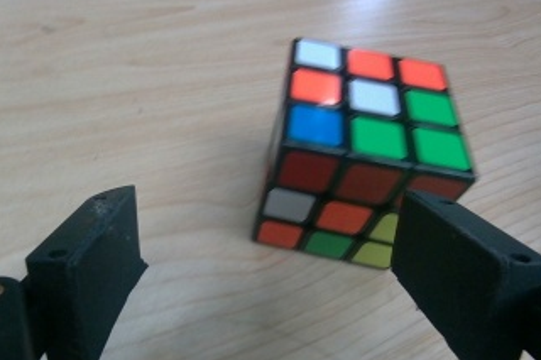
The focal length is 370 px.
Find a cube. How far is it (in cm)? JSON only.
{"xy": [364, 158], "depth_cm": 10.5}
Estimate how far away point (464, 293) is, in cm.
7.3
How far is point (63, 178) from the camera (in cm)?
15.6
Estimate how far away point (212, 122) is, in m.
0.185
